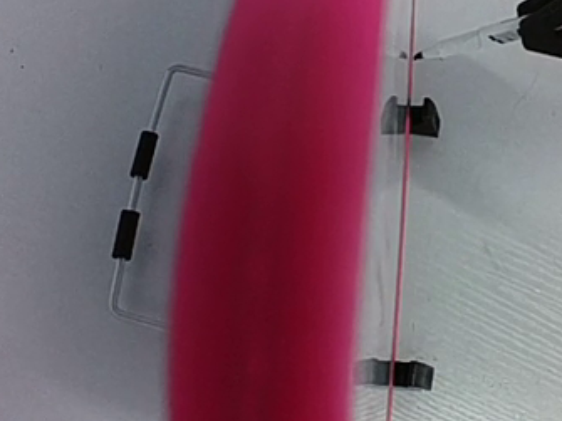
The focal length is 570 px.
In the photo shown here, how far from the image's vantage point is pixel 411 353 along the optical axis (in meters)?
0.300

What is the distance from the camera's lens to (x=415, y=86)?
36.5cm

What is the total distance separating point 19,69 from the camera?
0.350 metres

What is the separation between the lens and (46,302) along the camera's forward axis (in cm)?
29.7

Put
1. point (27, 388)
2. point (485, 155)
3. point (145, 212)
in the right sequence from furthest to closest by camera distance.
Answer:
point (485, 155) > point (145, 212) > point (27, 388)

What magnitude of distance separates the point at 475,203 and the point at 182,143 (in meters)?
0.181

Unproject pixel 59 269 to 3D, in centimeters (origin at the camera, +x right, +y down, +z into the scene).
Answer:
(-12.4, 3.4, 30.4)

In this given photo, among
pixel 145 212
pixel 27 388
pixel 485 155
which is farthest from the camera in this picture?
pixel 485 155

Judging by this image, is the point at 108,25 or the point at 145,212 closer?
the point at 145,212

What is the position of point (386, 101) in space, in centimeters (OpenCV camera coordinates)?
(6.7, -7.0, 35.6)

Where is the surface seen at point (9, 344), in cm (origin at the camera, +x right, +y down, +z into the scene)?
(-15.0, 7.5, 28.7)

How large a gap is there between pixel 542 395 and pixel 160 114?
0.282 m

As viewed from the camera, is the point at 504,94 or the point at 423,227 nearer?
the point at 423,227

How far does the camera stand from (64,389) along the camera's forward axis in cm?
28.1

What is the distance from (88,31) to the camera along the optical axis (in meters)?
0.364

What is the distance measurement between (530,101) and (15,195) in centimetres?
34.3

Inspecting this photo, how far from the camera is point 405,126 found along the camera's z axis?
35.1cm

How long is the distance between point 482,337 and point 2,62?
35.1 cm

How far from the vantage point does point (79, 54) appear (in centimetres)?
35.7

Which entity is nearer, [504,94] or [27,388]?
[27,388]

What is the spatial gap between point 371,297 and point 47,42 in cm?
26.8

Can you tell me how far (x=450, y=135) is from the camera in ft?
1.155

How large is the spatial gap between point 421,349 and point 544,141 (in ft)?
0.553
